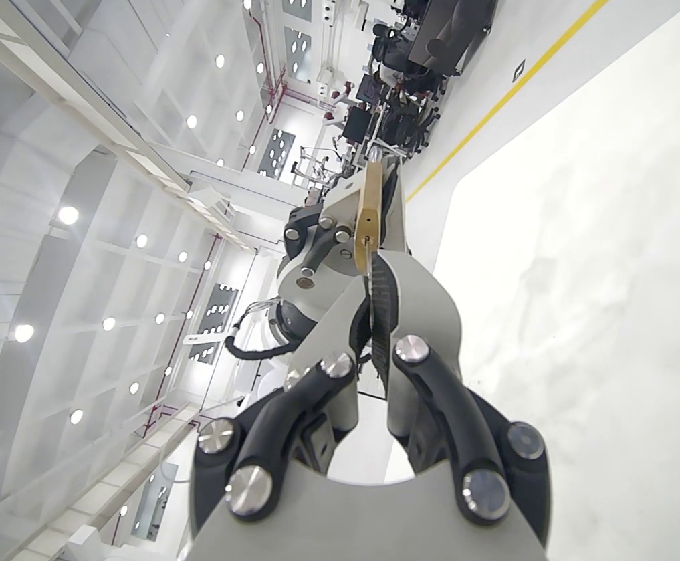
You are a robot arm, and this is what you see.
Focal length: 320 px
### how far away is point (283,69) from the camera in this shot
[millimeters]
6909 mm

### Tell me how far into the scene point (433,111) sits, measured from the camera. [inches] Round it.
168 in

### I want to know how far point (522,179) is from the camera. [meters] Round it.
0.40 m

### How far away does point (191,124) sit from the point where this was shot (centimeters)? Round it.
533 cm

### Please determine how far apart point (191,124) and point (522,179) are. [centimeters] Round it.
616 cm

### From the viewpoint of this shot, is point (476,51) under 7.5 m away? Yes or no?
Yes

